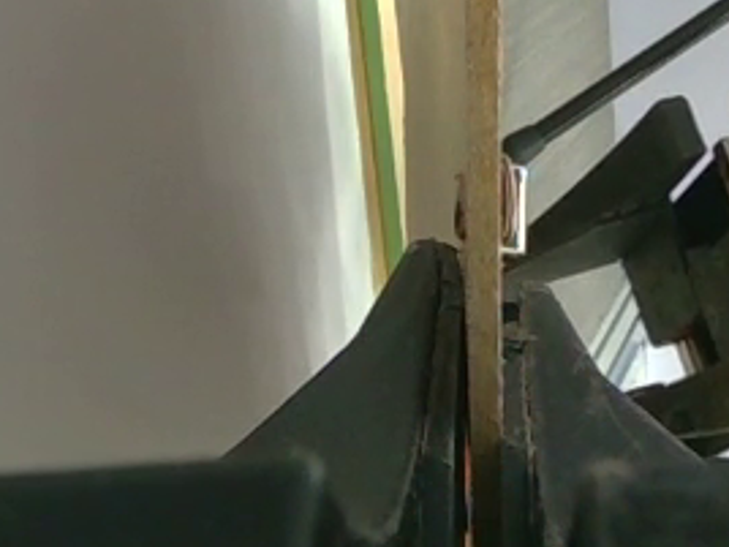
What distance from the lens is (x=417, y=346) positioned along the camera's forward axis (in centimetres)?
11.1

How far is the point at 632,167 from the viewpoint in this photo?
37.9cm

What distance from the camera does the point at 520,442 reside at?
3.47 inches

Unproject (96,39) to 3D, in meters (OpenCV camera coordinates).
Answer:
(-0.069, -0.062, 0.316)

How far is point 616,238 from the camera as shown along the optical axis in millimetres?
404

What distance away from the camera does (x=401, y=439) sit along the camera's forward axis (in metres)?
0.089

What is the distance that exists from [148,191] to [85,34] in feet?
0.164

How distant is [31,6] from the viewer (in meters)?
0.295

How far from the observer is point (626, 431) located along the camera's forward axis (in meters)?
0.090

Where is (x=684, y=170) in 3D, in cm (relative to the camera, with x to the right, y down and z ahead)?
(10.5, -3.4, 37.4)

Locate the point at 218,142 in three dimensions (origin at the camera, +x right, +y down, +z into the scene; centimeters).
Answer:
(-4.4, -4.1, 37.1)

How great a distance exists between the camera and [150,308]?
0.348 meters

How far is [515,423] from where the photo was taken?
3.63 inches
